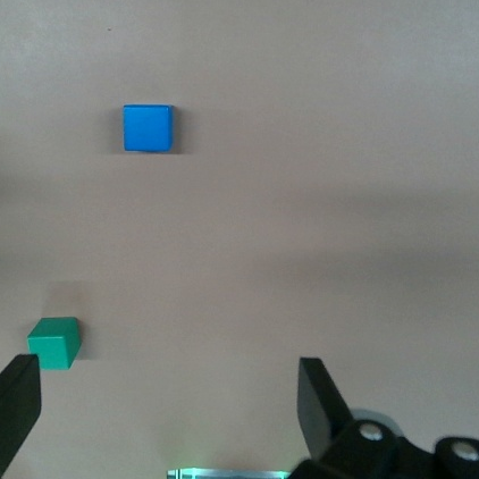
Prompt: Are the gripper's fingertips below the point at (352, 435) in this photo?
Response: No.

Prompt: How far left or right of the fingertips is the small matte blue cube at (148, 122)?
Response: Maybe 46 mm left.

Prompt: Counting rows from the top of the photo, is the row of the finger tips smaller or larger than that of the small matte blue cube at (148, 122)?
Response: The row number is larger for the finger tips.

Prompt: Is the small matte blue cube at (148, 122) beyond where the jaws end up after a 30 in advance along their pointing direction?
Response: No

